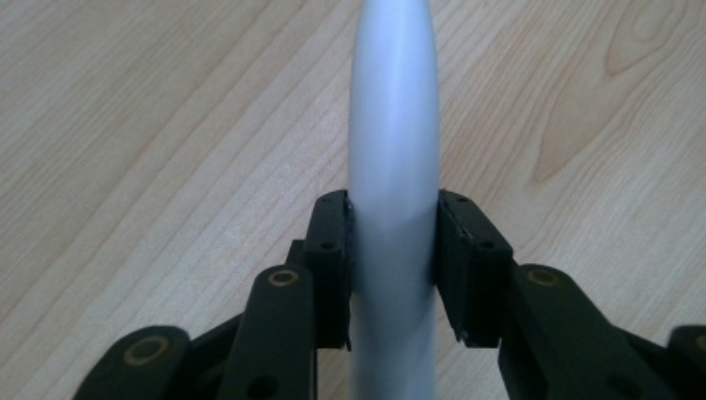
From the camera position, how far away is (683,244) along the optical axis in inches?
5.81

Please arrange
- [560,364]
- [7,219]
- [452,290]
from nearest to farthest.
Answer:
[560,364]
[452,290]
[7,219]

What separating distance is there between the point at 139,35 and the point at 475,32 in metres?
0.138

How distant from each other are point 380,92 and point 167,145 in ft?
0.322

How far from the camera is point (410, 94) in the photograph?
87 millimetres

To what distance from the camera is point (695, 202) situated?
149 mm

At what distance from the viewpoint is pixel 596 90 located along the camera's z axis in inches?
5.91

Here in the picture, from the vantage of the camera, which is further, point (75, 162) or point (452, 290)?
point (75, 162)

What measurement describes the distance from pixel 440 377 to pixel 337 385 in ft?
0.133

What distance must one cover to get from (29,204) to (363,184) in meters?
0.139

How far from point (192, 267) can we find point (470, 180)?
4.56 inches

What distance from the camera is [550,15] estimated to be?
15.1cm

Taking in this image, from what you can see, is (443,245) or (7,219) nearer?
(443,245)

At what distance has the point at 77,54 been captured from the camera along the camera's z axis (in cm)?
14.4

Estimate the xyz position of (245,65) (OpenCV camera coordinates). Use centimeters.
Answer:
(-4.4, -5.4, 14.6)

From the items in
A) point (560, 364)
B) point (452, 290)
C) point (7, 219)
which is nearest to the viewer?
point (560, 364)

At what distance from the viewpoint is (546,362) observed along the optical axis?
0.053 metres

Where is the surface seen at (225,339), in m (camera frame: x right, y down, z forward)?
(-0.023, 0.025, 0.066)

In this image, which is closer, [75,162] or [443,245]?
[443,245]

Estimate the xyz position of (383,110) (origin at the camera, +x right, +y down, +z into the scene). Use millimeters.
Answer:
(7, -22, 88)

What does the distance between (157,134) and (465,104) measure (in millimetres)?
125

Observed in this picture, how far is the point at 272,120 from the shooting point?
0.477 ft

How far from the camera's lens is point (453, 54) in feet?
0.489
